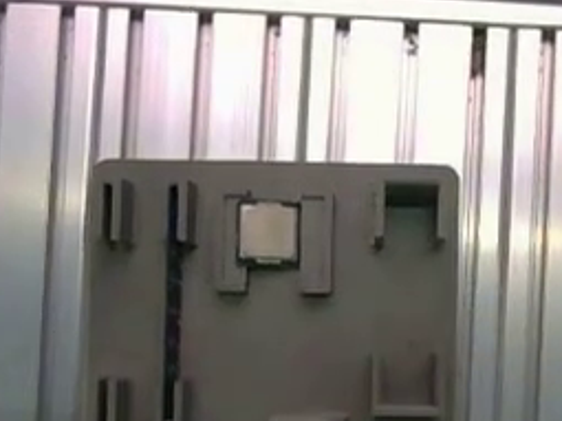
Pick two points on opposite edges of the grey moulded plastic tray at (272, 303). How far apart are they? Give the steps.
Physical size ≈ 20.7 cm
Opposite edges: (87, 351), (453, 357)
Size in the image = √((453 - 87)² + (357 - 351)²) = 366 px
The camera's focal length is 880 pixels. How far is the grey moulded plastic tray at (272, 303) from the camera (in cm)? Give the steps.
Depth = focal length · physical size / size in the image = 880 · 20.7 / 366 = 49.8 cm
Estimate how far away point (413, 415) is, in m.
0.457
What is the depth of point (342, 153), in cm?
50.8
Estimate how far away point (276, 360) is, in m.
0.495
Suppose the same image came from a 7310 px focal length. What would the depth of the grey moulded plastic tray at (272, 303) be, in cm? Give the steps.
Depth = focal length · physical size / size in the image = 7310 · 20.7 / 366 = 413.4 cm
